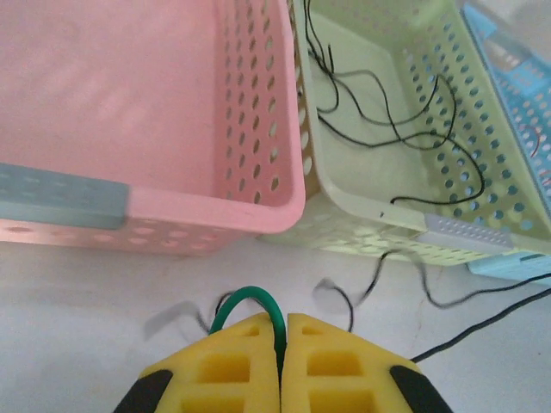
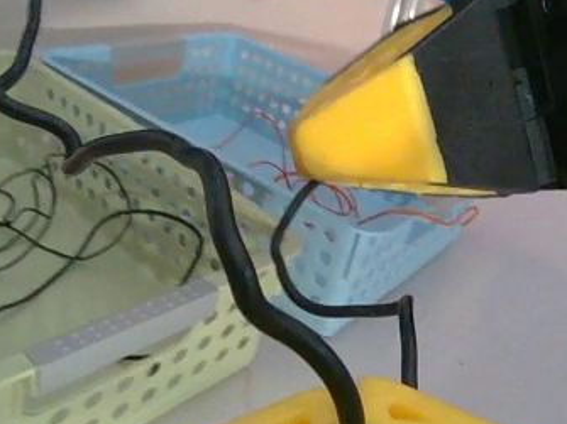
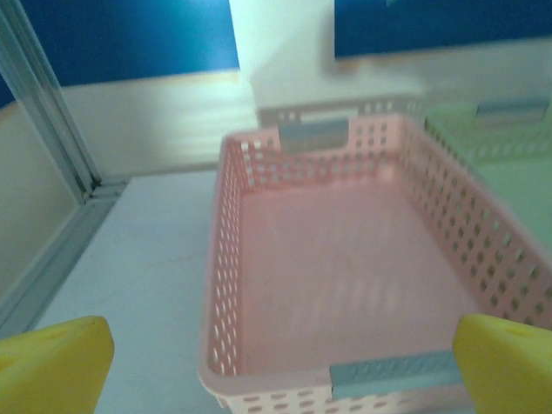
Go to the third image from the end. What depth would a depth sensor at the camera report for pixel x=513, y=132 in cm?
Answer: 27.9
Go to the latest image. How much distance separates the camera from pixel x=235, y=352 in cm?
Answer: 24.0
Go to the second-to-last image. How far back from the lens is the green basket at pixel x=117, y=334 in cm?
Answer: 24.7
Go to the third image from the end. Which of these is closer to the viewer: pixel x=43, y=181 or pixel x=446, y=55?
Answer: pixel x=43, y=181
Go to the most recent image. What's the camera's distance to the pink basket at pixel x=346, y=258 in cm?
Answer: 32.7
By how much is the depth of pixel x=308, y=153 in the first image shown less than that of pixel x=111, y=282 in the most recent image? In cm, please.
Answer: 17.9
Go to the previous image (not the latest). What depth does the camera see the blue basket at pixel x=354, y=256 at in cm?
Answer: 36.0
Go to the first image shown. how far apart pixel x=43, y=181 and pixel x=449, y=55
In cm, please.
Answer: 37.4
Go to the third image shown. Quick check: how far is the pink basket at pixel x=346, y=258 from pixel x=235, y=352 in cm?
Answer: 13.9
